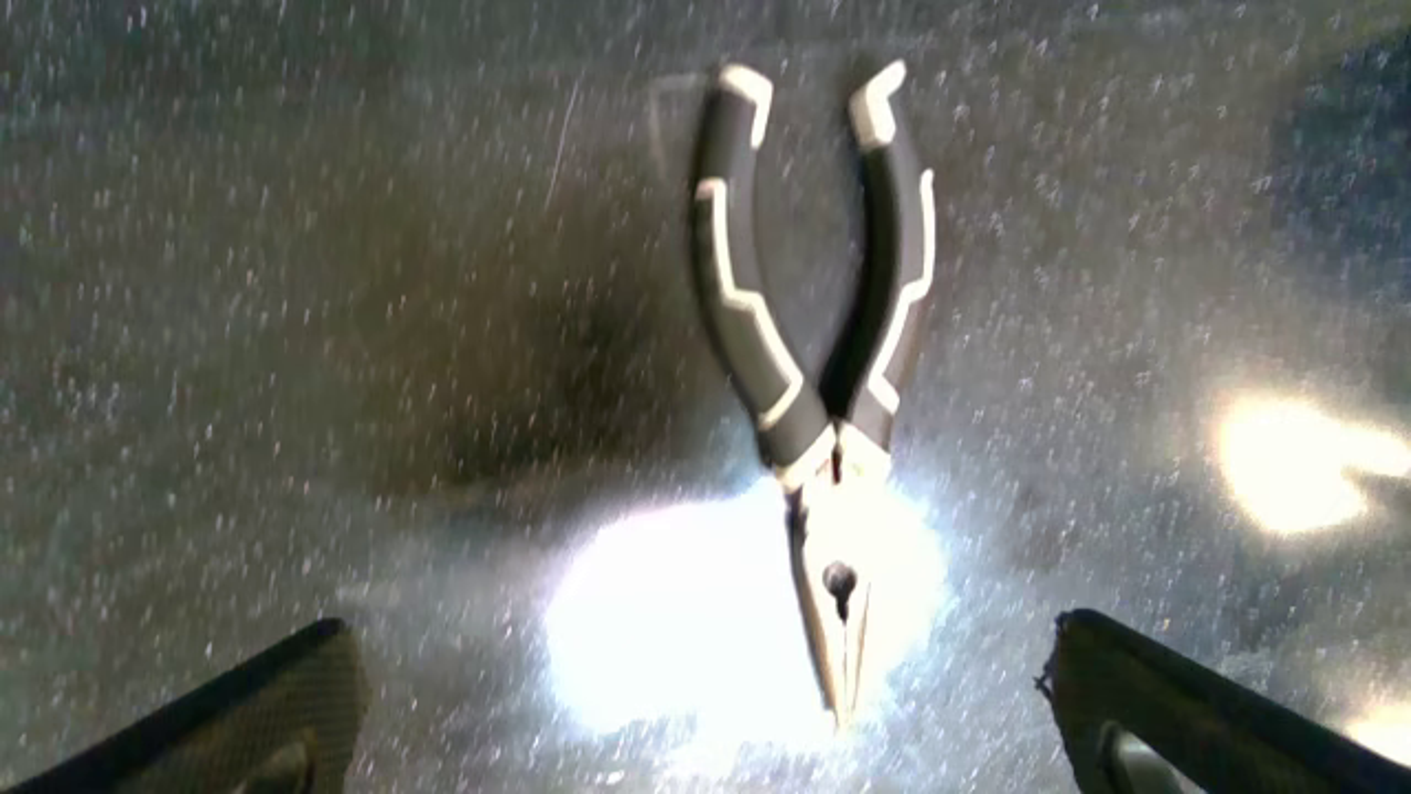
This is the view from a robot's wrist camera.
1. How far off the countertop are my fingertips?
3.3 inches.
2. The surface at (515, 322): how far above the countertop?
0.0 inches.
